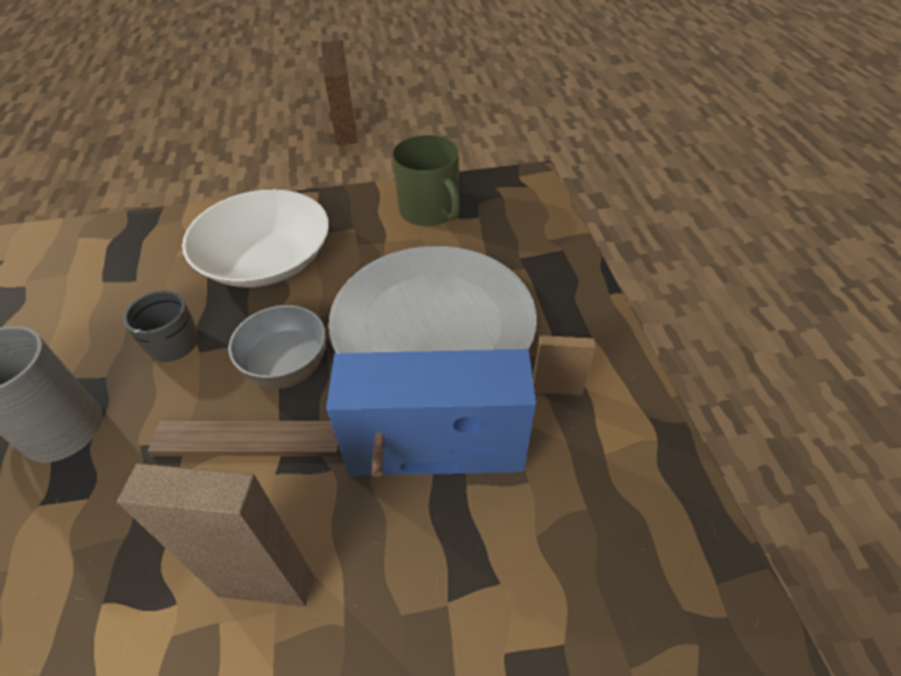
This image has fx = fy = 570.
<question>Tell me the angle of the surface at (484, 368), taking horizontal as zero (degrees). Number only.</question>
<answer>0</answer>
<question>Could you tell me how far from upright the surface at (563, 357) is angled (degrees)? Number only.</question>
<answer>0</answer>
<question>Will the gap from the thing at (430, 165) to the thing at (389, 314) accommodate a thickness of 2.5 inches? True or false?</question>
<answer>False.</answer>
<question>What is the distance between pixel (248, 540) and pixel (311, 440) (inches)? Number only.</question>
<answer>7.7</answer>
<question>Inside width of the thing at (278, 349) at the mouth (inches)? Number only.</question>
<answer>3.7</answer>
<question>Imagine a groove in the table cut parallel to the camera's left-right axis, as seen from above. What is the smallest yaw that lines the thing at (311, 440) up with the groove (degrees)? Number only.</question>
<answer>1</answer>
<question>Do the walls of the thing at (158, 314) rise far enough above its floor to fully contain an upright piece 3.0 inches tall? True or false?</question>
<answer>False.</answer>
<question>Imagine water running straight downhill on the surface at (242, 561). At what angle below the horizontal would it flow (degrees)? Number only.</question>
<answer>90</answer>
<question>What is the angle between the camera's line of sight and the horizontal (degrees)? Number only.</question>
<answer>49</answer>
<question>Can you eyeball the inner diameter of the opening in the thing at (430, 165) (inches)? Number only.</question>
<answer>3.2</answer>
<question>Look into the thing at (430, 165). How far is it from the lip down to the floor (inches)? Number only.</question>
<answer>3.2</answer>
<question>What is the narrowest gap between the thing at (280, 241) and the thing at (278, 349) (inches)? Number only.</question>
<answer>1.6</answer>
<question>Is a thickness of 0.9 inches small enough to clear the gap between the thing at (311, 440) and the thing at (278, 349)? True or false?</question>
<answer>True.</answer>
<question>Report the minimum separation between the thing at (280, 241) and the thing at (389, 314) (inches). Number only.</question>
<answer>1.9</answer>
